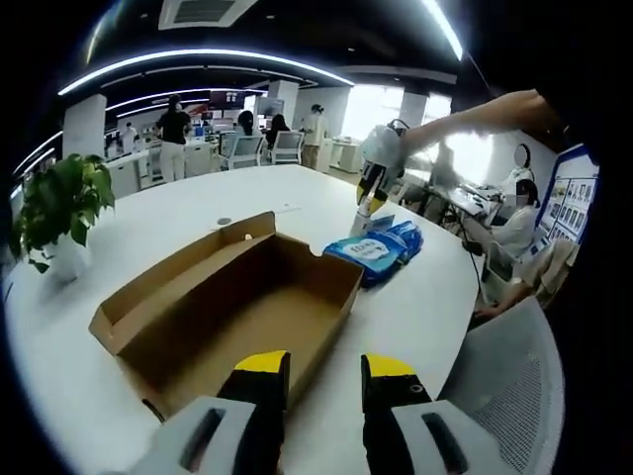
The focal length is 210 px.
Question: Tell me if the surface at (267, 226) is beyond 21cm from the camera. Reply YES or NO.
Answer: YES

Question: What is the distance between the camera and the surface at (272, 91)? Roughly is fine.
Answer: Roughly 400cm

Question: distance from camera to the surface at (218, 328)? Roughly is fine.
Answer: Roughly 25cm

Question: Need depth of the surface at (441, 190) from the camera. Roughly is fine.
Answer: Roughly 91cm

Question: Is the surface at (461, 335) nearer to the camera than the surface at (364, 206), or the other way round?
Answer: The surface at (461, 335)

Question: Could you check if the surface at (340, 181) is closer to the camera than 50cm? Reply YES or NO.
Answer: NO

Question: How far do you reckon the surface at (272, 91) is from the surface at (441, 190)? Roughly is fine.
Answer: Roughly 540cm

